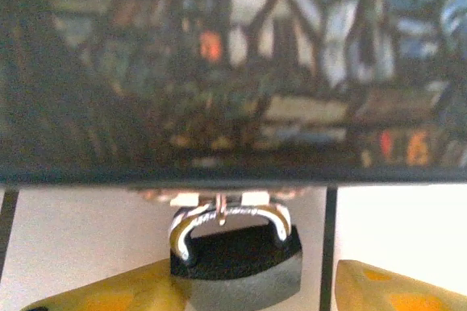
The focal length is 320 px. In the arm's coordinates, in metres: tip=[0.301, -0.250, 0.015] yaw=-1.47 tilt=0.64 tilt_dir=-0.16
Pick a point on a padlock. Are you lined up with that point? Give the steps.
Padlock: at (243, 270)
Where the gripper would land if lowered vertically: (261, 275)
Gap right in the picture ≈ -0.007 m
Gap up in the picture ≈ 0.004 m
Picture right, in the arm's axes = (cos(yaw), sin(yaw)) = (cos(-1.47), sin(-1.47)) = (0.101, -0.995)
Picture up, in the arm's axes = (-sin(yaw), cos(yaw)) = (0.995, 0.101)
Move = gap right × picture right + gap up × picture up = -0.007 × (0.101, -0.995) + 0.004 × (0.995, 0.101) = (0.003, 0.007) m
Target = tip + move = (0.301, -0.250) + (0.003, 0.007) = (0.304, -0.243) m
Distance to move = √(0.003² + 0.007²) = 0.008 m
Lined up (within 0.02 m)? 0.008 < 0.02, so yes
